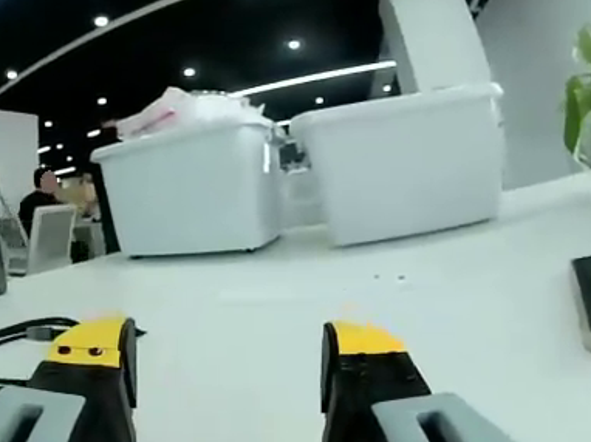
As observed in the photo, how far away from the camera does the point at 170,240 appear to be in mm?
678

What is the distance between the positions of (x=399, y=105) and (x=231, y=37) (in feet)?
12.31

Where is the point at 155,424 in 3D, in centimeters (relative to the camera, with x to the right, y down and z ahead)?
(-7.1, 12.1, 14.9)

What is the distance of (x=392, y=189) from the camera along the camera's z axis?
53.9 centimetres

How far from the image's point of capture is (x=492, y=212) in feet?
1.72

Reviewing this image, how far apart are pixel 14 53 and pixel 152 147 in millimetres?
3746

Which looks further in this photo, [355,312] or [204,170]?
[204,170]

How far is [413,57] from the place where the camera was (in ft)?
7.63

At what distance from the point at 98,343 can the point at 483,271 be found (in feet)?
1.17

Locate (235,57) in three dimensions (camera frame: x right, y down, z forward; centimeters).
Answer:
(-76.3, -221.5, 400.7)

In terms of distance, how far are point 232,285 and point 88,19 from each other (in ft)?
11.42

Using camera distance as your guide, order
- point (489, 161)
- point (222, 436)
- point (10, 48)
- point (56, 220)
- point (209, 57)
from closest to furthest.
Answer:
point (222, 436) < point (489, 161) < point (56, 220) < point (10, 48) < point (209, 57)

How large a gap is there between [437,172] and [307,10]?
3513mm

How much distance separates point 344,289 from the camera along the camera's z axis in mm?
366

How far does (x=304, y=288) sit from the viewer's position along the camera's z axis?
39.5 centimetres

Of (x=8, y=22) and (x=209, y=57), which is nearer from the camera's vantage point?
(x=8, y=22)

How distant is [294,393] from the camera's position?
183mm

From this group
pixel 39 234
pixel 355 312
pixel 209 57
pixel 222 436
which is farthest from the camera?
pixel 209 57

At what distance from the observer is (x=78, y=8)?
7.082ft

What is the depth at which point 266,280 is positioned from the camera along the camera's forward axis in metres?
0.45

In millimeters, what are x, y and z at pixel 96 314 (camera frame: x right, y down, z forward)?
(-229, 123, 330)

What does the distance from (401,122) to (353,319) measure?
0.35 m

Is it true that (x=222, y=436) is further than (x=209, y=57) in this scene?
No
